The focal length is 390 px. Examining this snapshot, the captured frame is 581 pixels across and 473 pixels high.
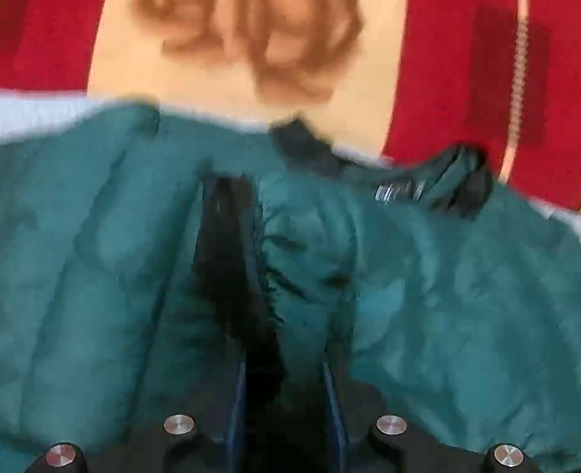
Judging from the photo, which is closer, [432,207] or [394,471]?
[394,471]

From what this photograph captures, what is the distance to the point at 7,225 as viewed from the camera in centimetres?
15.5

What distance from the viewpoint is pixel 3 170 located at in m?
0.173

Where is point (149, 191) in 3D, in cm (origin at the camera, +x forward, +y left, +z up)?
(18.1, 6.8, 2.3)

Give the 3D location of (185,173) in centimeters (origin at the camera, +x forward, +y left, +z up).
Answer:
(19.5, 5.4, 3.3)

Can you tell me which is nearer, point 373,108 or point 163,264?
point 163,264

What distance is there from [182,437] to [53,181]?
0.159 m

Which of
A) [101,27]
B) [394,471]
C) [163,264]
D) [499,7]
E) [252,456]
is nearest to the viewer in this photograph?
[394,471]

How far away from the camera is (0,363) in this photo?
0.412 feet

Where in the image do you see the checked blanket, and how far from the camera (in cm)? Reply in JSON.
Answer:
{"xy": [475, 36], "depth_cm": 31.6}

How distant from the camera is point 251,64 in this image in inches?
11.99

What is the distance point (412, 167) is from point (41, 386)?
0.276 meters

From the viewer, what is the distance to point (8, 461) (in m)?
0.106

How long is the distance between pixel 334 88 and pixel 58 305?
0.893ft

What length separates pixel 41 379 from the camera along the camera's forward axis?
12.7cm

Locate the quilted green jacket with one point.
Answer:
(475, 314)

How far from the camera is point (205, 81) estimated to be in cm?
30.4

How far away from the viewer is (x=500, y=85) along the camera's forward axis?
13.14 inches
